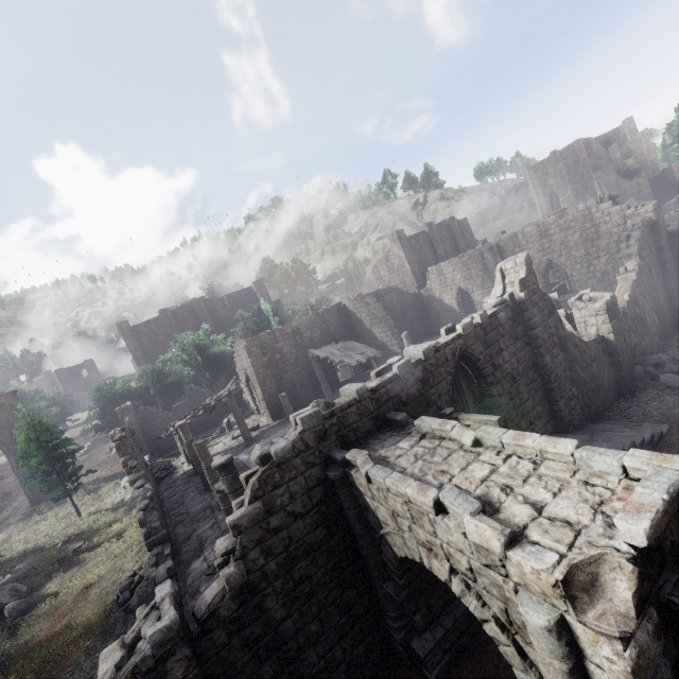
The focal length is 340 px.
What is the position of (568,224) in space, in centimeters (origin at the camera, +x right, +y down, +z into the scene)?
(1590, -801, 2361)

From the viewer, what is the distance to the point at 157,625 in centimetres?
563

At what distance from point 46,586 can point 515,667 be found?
70.9ft

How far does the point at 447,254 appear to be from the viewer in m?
40.7

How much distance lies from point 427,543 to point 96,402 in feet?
124

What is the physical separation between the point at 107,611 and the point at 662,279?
32075 mm

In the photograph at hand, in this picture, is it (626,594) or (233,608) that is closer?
(626,594)

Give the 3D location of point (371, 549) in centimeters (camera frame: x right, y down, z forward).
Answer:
(72, 467, 757)

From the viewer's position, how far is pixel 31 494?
2956 centimetres

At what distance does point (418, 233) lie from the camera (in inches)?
1516

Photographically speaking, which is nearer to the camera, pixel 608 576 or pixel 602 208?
pixel 608 576

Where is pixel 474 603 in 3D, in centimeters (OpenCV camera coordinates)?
(193, 376, 484)

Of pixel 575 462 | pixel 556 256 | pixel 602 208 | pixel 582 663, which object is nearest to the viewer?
pixel 582 663

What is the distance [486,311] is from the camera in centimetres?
1120

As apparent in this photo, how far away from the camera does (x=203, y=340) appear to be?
125 feet

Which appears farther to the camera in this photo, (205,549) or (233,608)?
(205,549)

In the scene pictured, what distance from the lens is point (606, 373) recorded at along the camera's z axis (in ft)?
49.4

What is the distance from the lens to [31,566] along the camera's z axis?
62.3 feet

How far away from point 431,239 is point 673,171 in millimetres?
56986

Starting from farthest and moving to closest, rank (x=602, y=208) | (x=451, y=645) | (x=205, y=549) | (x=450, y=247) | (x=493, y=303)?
1. (x=450, y=247)
2. (x=602, y=208)
3. (x=205, y=549)
4. (x=493, y=303)
5. (x=451, y=645)

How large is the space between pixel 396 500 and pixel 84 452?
168 feet

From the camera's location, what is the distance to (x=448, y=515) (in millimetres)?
4809

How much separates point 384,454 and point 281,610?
12.3ft
